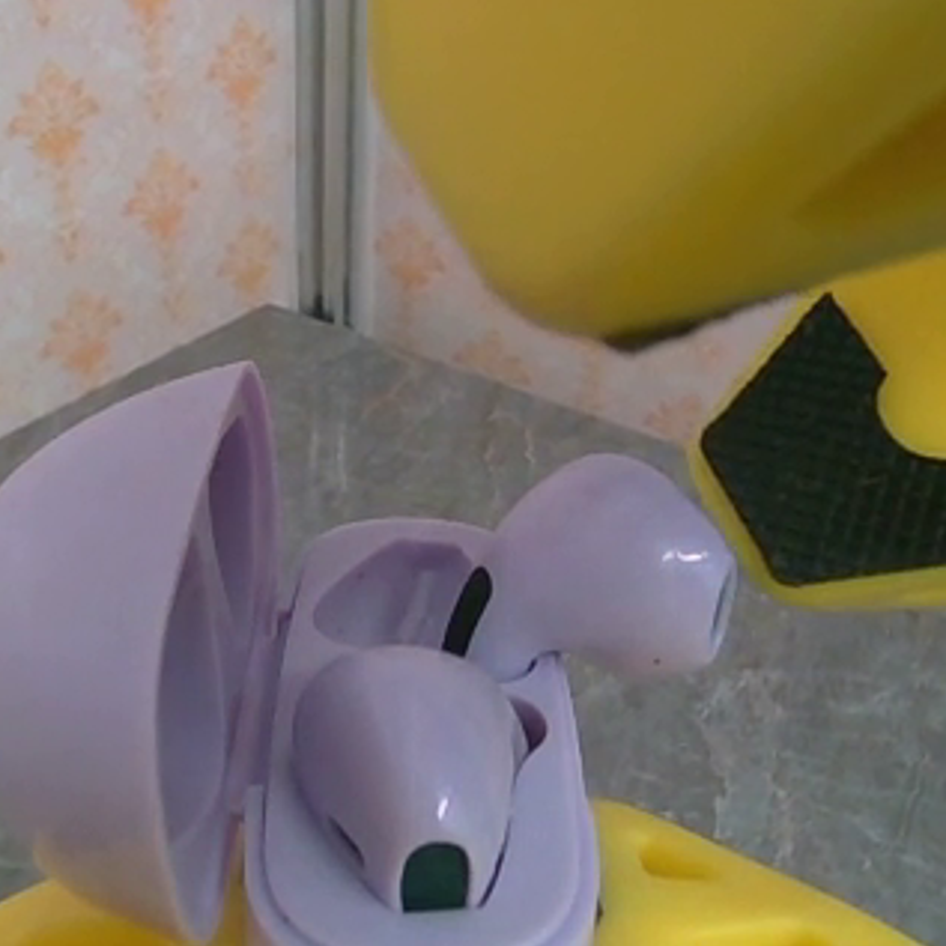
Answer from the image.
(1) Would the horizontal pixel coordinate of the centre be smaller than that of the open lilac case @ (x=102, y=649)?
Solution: no
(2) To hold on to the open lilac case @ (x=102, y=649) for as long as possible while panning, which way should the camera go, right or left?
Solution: left
